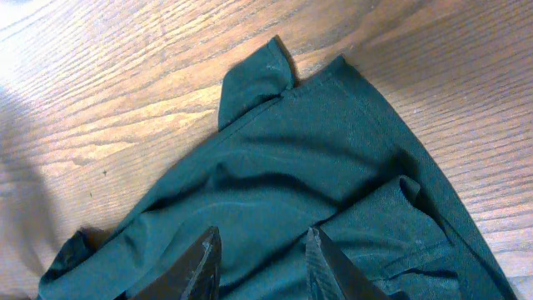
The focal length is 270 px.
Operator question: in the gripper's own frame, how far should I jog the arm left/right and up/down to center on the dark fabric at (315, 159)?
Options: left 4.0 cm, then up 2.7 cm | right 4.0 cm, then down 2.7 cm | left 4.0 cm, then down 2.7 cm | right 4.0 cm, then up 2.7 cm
right 4.0 cm, then down 2.7 cm
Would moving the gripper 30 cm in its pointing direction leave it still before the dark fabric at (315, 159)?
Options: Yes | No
No
